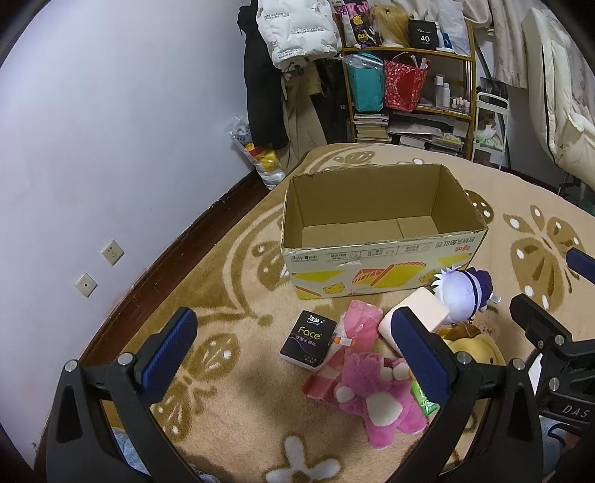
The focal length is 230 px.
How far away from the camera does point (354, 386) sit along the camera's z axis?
0.589 ft

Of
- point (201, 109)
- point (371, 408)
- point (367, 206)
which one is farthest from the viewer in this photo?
point (201, 109)

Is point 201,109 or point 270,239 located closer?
point 270,239

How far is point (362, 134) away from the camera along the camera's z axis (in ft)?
3.692

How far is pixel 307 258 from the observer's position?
23.7 centimetres

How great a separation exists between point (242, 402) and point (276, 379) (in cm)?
5.4

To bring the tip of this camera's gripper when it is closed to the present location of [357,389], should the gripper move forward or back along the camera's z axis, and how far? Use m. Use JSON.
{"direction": "forward", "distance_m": 0.048}

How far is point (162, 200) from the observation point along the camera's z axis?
970 mm

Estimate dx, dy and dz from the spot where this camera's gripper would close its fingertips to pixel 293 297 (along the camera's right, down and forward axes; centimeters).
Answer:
(-0.1, 4.3, 19.3)

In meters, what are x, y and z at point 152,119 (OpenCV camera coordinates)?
(-0.643, -0.558, 0.782)

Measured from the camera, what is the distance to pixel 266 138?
1103 millimetres

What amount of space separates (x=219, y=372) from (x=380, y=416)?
0.655 feet

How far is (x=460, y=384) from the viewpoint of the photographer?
1.91 inches

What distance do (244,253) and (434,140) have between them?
3.828 ft

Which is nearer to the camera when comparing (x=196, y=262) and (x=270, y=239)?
(x=270, y=239)

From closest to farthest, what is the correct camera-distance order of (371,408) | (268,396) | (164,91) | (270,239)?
(371,408), (268,396), (270,239), (164,91)

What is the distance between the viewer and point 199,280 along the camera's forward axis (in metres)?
0.386

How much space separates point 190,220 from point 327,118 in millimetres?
941

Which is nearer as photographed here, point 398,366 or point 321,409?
point 398,366

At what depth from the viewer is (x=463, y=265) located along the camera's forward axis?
247 mm

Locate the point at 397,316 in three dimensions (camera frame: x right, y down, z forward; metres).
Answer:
(0.050, 0.036, 0.099)

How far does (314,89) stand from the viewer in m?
1.013

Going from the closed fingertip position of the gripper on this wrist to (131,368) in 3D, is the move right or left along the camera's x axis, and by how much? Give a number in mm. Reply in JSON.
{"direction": "left", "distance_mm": 56}

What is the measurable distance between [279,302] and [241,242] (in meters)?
0.163

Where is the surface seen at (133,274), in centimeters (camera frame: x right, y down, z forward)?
(-78.6, 15.6, 91.1)

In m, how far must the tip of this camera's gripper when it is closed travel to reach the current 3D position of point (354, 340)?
0.152

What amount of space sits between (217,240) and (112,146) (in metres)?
0.741
